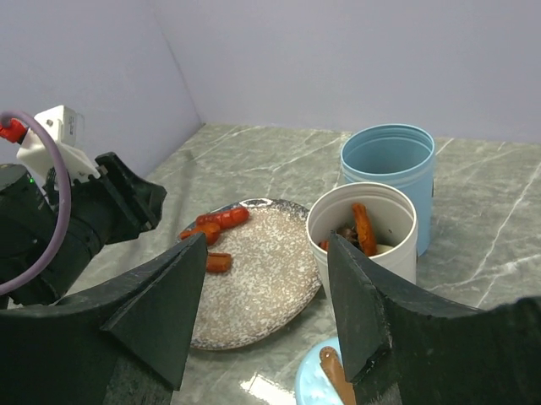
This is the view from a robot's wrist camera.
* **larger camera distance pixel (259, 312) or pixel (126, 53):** Pixel (126, 53).
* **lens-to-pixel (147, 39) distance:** 78.3 cm.
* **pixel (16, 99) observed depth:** 59.2 cm.
